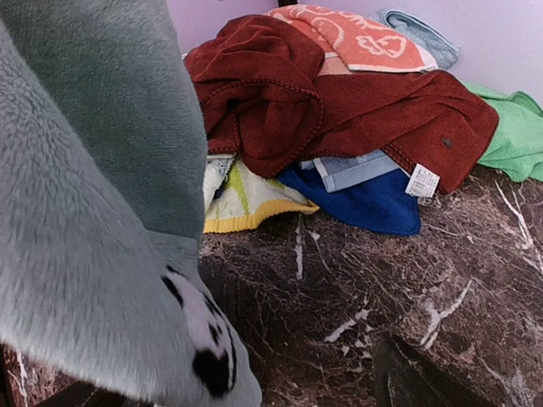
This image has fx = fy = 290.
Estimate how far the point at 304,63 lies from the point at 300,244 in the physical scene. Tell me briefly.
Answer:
Roughly 17.0 cm.
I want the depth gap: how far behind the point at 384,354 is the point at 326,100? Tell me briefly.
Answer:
Something like 15.7 cm.
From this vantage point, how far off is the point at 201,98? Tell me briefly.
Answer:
Its depth is about 27.0 cm.
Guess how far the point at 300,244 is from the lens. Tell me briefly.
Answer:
Close to 24.3 cm.
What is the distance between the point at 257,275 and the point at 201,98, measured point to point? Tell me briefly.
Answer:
Approximately 17.6 cm.
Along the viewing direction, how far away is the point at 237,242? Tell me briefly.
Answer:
Estimated at 25.6 cm.
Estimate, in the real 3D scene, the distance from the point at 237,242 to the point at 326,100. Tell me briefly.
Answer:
About 15.0 cm.
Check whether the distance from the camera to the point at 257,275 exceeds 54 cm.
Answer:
no
